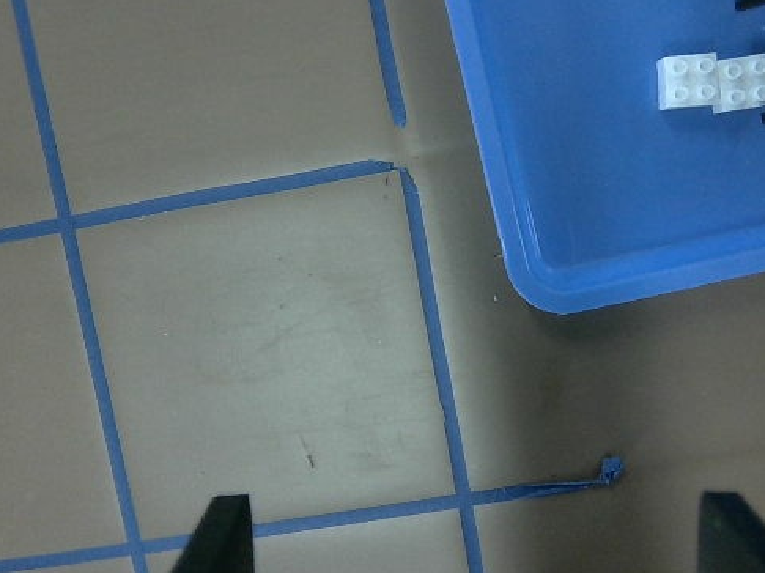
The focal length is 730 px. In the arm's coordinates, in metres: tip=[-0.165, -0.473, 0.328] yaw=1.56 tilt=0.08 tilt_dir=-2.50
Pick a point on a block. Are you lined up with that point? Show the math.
Block: at (687, 77)
Where the gripper would land: (469, 297)
Gap right in the image ≈ 0.140 m
Gap up in the image ≈ 0.140 m
Image right, in the arm's axes = (cos(yaw), sin(yaw)) = (cos(1.56), sin(1.56)) = (0.011, 1.000)
Image up, in the arm's axes = (-sin(yaw), cos(yaw)) = (-1.000, 0.011)
Move = gap right × image right + gap up × image up = 0.140 × (0.011, 1.000) + 0.140 × (-1.000, 0.011) = (-0.138, 0.142) m
New position = tip + move = (-0.165, -0.473) + (-0.138, 0.142) = (-0.303, -0.331) m
Length of the move = √((-0.138)² + 0.142²) = 0.198 m
Lined up (within 0.02 m)? 0.198 ≥ 0.02, so no
